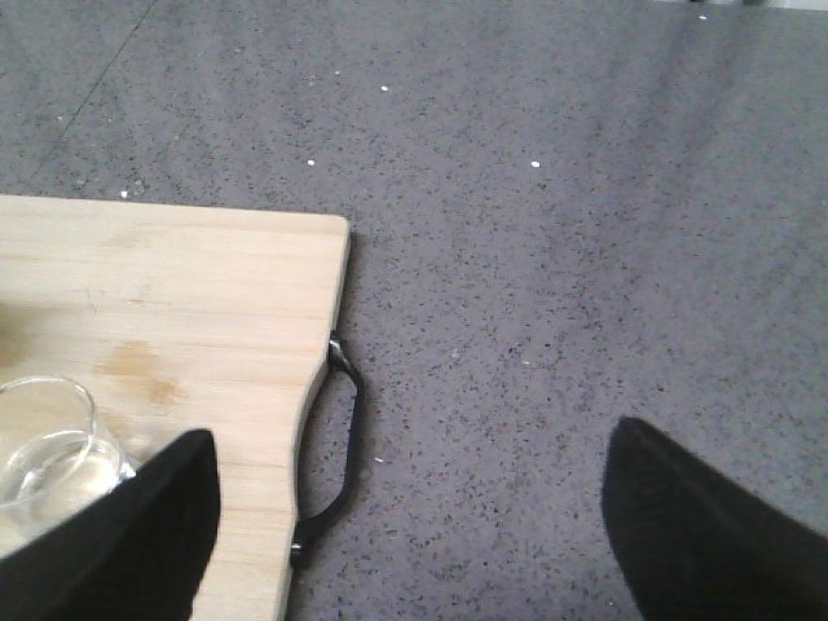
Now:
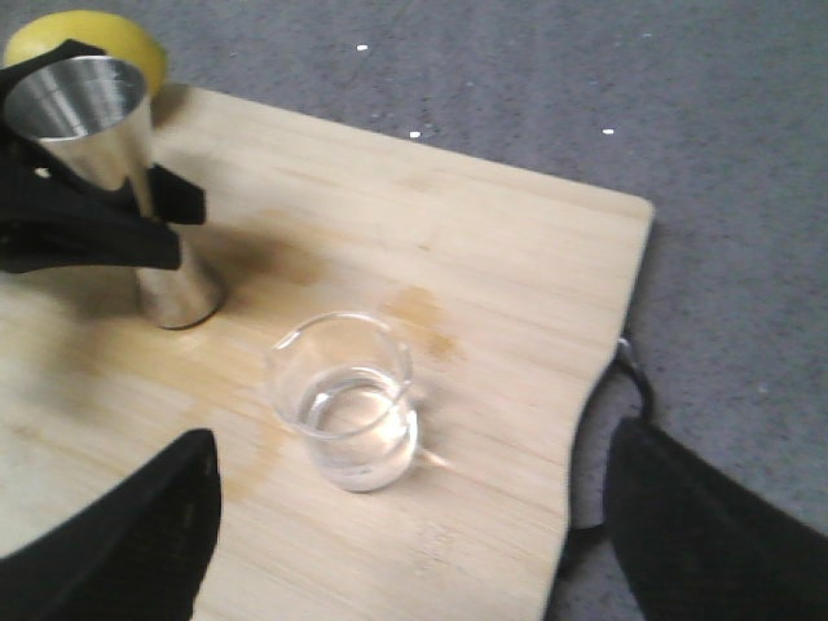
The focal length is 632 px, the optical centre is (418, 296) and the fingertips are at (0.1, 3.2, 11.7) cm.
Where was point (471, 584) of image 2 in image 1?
[210, 601]
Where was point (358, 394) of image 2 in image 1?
[69, 459]
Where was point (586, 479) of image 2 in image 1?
[318, 473]
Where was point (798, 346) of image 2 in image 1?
[479, 311]
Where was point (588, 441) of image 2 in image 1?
[316, 439]
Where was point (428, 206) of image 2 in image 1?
[139, 260]
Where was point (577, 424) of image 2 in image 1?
[299, 427]
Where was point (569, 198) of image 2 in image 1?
[276, 227]
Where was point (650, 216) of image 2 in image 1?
[347, 230]
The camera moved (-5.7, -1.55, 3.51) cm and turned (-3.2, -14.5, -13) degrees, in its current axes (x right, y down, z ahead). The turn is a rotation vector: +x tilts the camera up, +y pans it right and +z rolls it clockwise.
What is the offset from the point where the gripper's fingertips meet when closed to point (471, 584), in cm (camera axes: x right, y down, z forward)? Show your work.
Match in image 1: (210, 601)
Lens distortion: small
With the camera's turn undone = (210, 601) rotated by (3.2, 14.5, 13) degrees = (325, 510)
Parallax in x = 325 - 471 = -146 px
Pixels from centre = 325 - 418 = -93 px
Depth = (focal length · move right - pixels from centre · move ahead) / parallax = (632 · (-5.7) - (-93) · 3.51) / (-146) = (-3602.4 - (-326.43)) / (-146) = -3275.97 / (-146) = 22.4 cm
Right of the camera = (x - centre x) · depth / focal length = (471 - 418) · 22.4 / 632 = 1.9 cm
Down from the camera = (y - centre y) · depth / focal length = (584 - 296) · 22.4 / 632 = 10.2 cm
From the fingertips = (right, down, depth) - fingertips = (1.9, 10.2, 22.4) - (0.1, 3.2, 11.7) = (1.8, 7.0, 10.7) cm
Between the fingers? no
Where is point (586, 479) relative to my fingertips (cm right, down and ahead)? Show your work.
Match in image 1: (318, 473)
Lens distortion: small
With the camera's turn undone = (318, 473) rotated by (3.2, 14.5, 13) degrees = (446, 425)
Parallax in x = 446 - 586 = -140 px
Pixels from centre = 446 - 418 = 28 px
Depth = (focal length · move right - pixels from centre · move ahead) / parallax = (632 · (-5.7) - 28 · 3.51) / (-140) = (-3602.4 - 98.28) / (-140) = -3700.68 / (-140) = 26.4 cm
Right of the camera = (x - centre x) · depth / focal length = (586 - 418) · 26.4 / 632 = 7.0 cm
Down from the camera = (y - centre y) · depth / focal length = (479 - 296) · 26.4 / 632 = 7.6 cm
From the fingertips = (right, down, depth) - fingertips = (7.0, 7.6, 26.4) - (0.1, 3.2, 11.7) = (6.9, 4.4, 14.7) cm
Between the fingers? no
